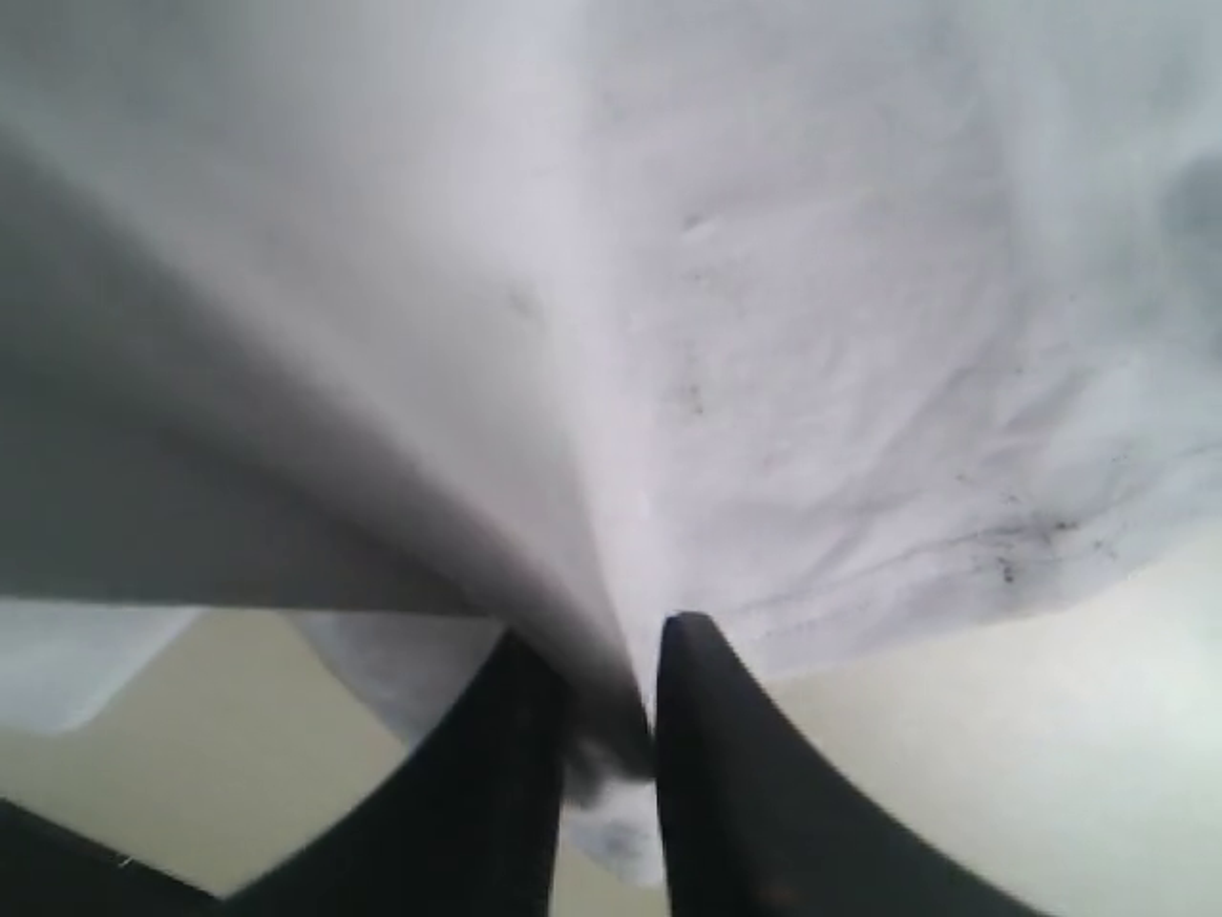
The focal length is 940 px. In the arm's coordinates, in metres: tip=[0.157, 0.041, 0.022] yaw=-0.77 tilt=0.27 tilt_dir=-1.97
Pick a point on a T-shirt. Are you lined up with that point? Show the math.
T-shirt: at (802, 308)
Spot straight below the gripper: (587, 542)
Gap right in the image ≈ 0.030 m
Gap up in the image ≈ 0.036 m
Image right, in the arm's axes = (cos(yaw), sin(yaw)) = (cos(-0.77), sin(-0.77)) = (0.718, -0.696)
Image up, in the arm's axes = (-sin(yaw), cos(yaw)) = (0.696, 0.718)
Move = gap right · image right + gap up · image up = 0.030 · (0.718, -0.696) + 0.036 · (0.696, 0.718) = (0.047, 0.005) m
New position = tip + move = (0.157, 0.041) + (0.047, 0.005) = (0.204, 0.046) m
Distance to move = √(0.047² + 0.005²) = 0.047 m
Lined up (within 0.02 m)? 0.047 ≥ 0.02, so no
